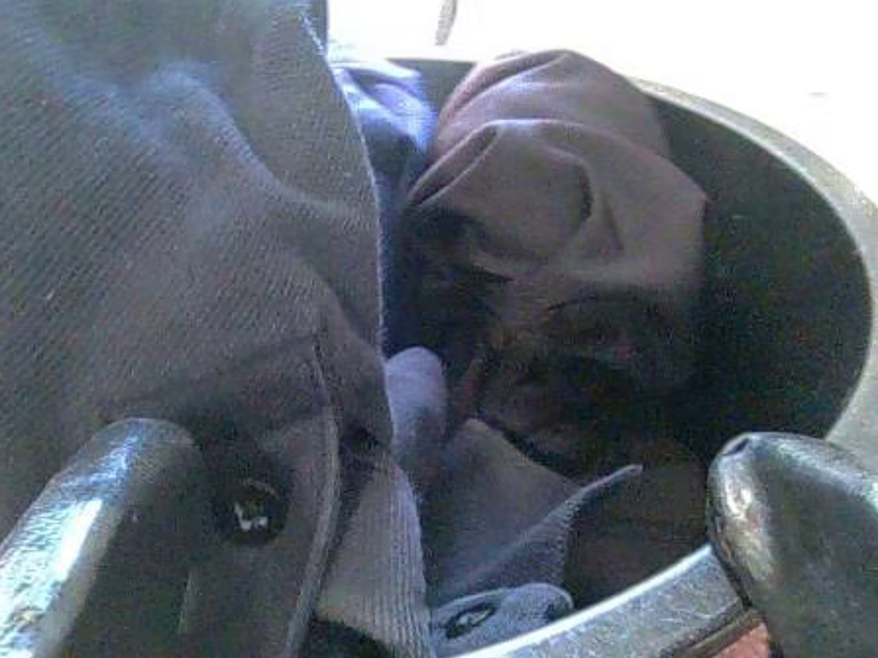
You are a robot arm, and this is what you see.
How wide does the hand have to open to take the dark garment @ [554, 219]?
7.9 centimeters

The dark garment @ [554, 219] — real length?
12.0 centimeters

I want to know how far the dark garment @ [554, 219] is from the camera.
20.7 centimeters

